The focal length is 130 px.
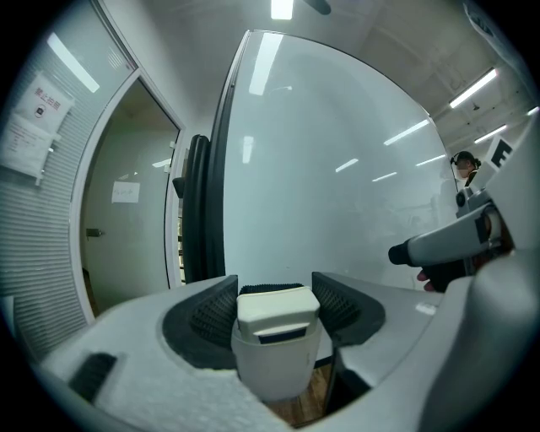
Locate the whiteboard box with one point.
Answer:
[275, 368]

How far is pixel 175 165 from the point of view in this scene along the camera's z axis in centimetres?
121.4

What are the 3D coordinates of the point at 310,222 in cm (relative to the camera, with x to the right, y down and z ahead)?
(4.4, 0.8, 13.8)

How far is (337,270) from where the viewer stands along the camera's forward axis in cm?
13.8

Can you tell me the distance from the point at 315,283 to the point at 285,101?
0.762 ft

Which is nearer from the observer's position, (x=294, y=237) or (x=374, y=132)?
(x=294, y=237)

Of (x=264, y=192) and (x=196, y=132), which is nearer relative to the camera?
(x=264, y=192)

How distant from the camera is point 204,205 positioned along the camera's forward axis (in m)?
0.118

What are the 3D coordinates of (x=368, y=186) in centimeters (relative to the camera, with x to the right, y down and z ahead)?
(14.1, -4.3, 15.7)

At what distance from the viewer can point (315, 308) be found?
2.61 inches

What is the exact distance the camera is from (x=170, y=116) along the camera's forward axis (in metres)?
0.979

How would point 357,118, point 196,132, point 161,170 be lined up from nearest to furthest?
point 357,118, point 161,170, point 196,132

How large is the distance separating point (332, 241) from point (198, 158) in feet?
0.575

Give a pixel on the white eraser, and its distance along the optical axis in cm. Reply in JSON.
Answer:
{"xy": [278, 313], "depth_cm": 6.2}

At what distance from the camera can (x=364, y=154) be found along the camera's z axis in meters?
0.163

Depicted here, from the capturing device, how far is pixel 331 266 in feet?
0.449

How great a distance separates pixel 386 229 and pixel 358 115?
21.2cm

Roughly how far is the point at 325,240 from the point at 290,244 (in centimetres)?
4.2

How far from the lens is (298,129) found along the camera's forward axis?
5.87 inches
